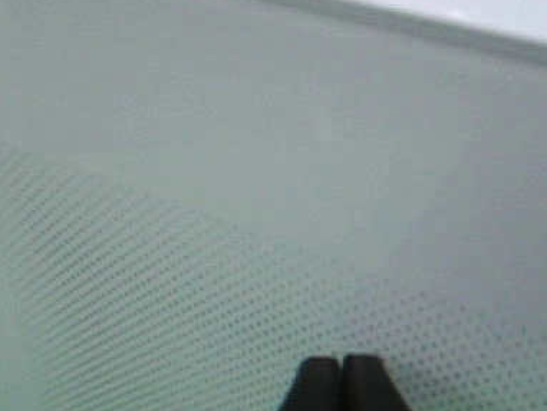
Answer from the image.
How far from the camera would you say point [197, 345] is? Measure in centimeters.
roughly 14.3 cm
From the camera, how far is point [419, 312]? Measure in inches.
roughly 4.3 in
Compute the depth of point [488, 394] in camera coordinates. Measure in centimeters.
roughly 11.0 cm
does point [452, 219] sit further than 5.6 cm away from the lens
yes
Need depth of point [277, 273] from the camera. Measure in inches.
roughly 4.8 in
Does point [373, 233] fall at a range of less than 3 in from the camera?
no
